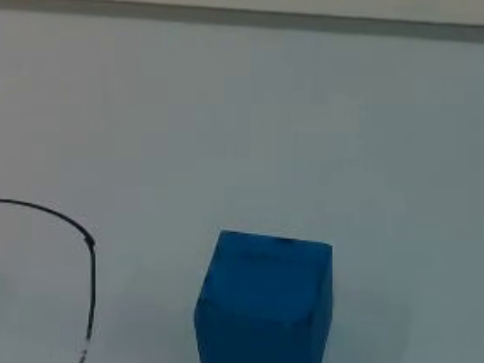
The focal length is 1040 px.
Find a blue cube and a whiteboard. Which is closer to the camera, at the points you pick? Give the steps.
Blue cube: at (263, 311), depth ≈ 41.7 cm
Whiteboard: at (132, 132), depth ≈ 56.4 cm
Comparison: 41.7 < 56.4
Answer: blue cube
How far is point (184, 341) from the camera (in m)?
0.472
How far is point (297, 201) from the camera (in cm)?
53.0
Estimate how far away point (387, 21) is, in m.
0.628
